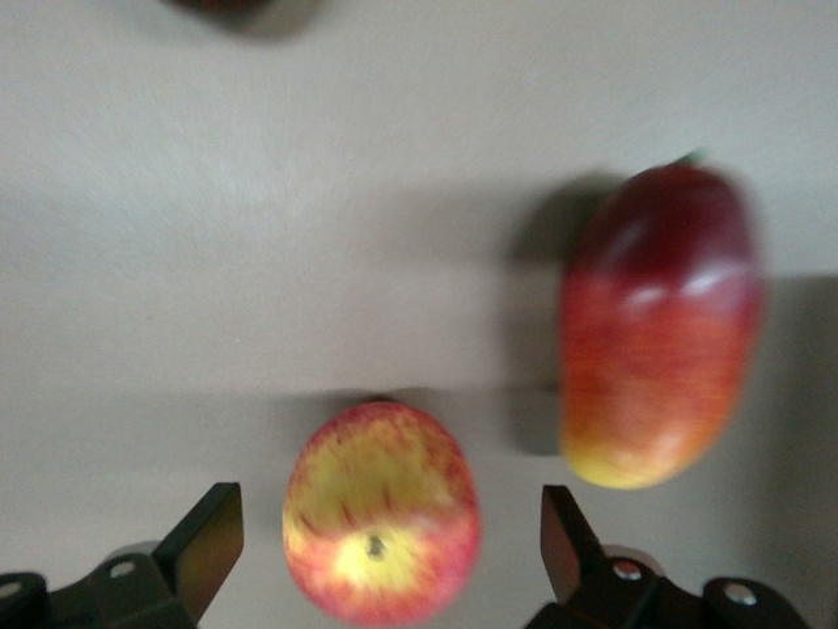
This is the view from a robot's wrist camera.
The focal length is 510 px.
Compared with the fingertips, the apple at [381, 511] sits off to the side by 0.3 cm to the left.
